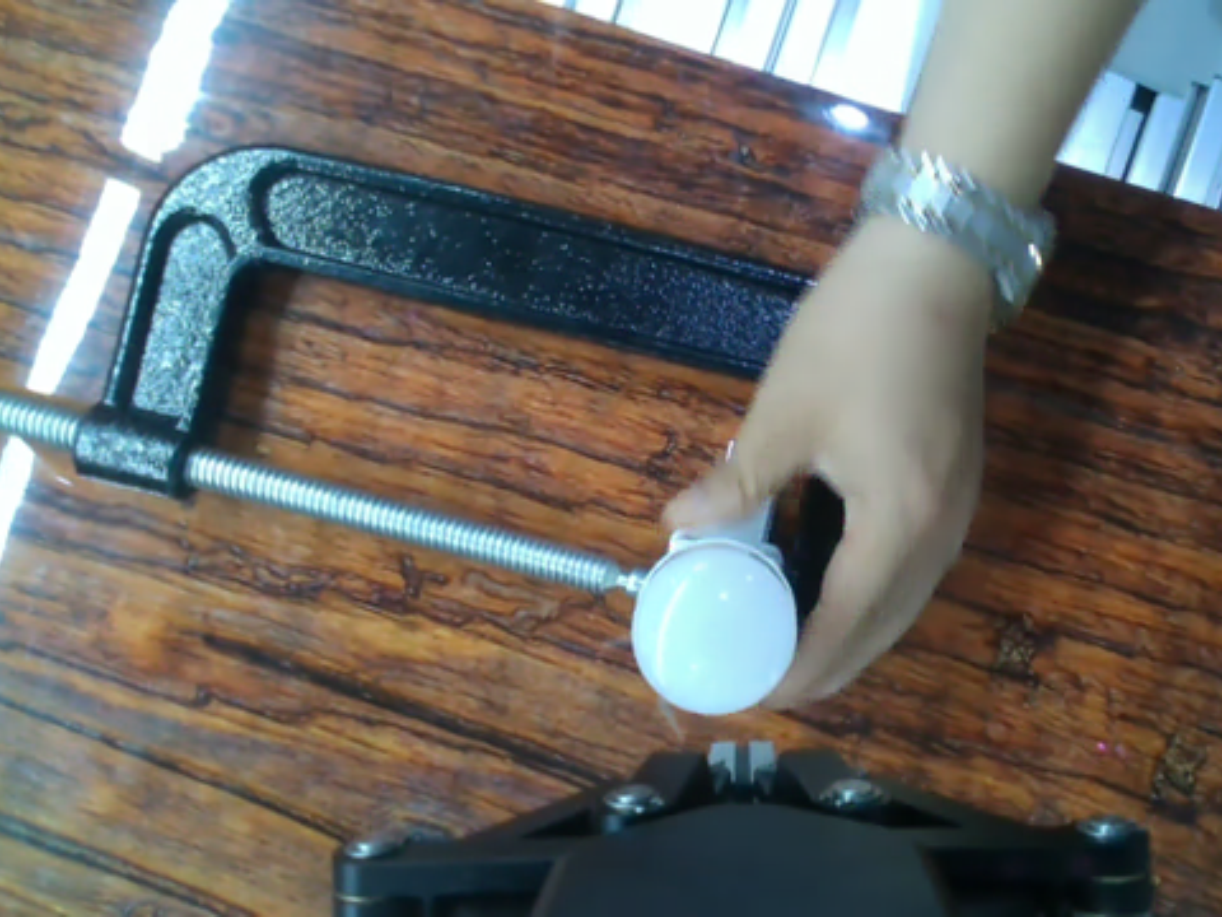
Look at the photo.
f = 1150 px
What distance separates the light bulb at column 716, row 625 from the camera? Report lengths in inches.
13.1 in
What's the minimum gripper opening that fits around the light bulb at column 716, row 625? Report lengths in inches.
1.9 in
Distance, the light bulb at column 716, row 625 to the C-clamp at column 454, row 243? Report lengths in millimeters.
187 mm
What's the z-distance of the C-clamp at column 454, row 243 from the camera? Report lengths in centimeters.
42.6 cm
